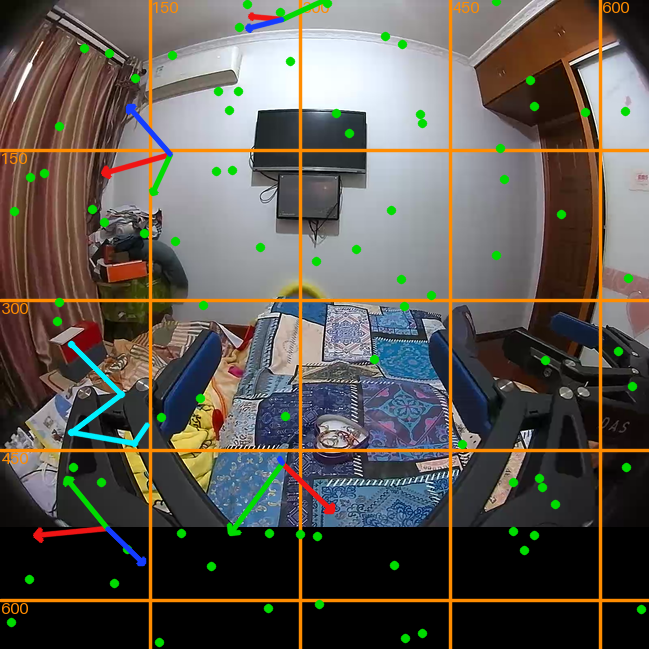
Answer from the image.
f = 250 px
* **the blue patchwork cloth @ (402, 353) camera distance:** 0.80 meters.
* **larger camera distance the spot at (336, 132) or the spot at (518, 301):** The spot at (518, 301).
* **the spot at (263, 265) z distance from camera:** 1.65 meters.
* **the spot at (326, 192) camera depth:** 1.52 meters.
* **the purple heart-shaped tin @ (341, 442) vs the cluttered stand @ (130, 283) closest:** The purple heart-shaped tin.
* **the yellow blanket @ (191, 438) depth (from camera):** 0.37 meters.
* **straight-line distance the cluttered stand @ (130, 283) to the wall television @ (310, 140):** 1.46 meters.
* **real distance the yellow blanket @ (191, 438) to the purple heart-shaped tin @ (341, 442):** 0.32 meters.
